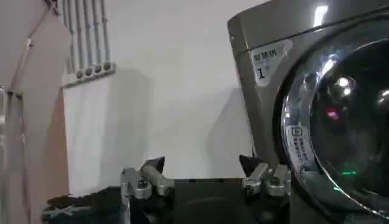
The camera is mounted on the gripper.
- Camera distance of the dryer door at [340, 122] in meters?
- approximately 0.55 m
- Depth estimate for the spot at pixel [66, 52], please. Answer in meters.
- approximately 1.35 m
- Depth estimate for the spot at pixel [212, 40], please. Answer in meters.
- approximately 1.50 m
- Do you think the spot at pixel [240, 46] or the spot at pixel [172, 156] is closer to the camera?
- the spot at pixel [240, 46]
